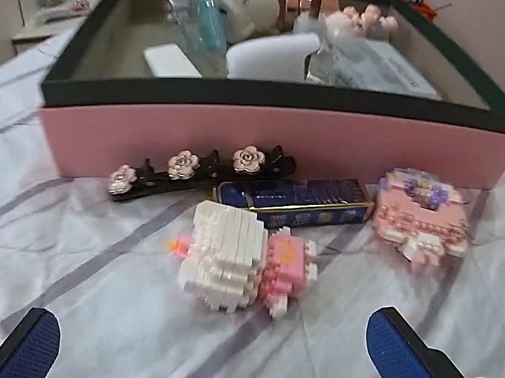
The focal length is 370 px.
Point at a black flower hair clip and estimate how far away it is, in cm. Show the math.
Position in the image: (186, 173)
Endpoints: (109, 182), (288, 156)
Span in the image = sqrt((288 - 109)^2 + (182 - 156)^2) = 181 px
True span ≈ 8.9 cm
Distance = focal length * true span / span in the image = 370 * 8.9 / 181 = 18.2 cm
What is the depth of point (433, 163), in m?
0.185
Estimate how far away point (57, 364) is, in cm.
12.4
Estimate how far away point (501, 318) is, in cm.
13.8
